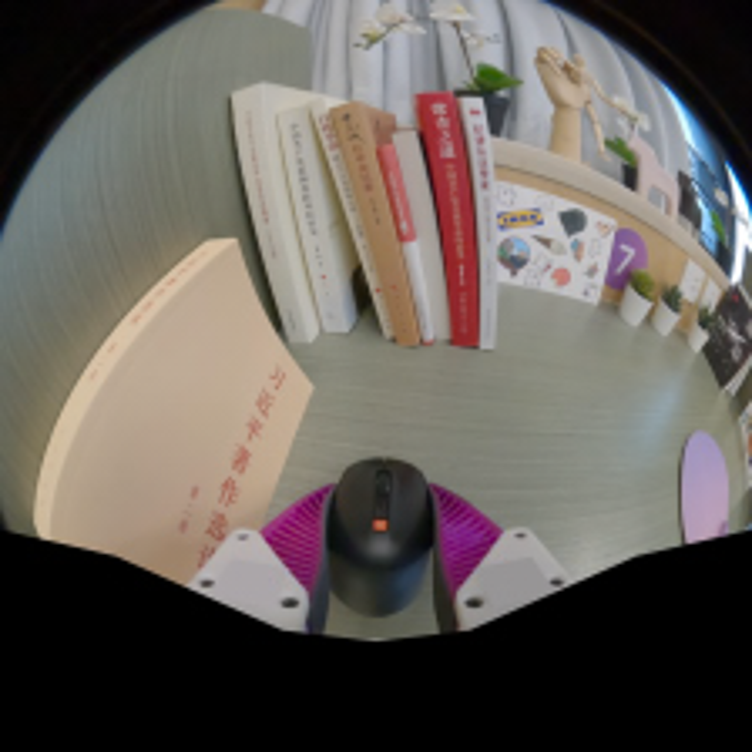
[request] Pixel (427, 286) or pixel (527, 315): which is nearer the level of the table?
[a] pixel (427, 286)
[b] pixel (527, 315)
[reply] b
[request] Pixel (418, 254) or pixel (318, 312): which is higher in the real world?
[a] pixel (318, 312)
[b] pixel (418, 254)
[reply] b
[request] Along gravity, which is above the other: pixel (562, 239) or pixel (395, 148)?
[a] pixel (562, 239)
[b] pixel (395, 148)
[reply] b
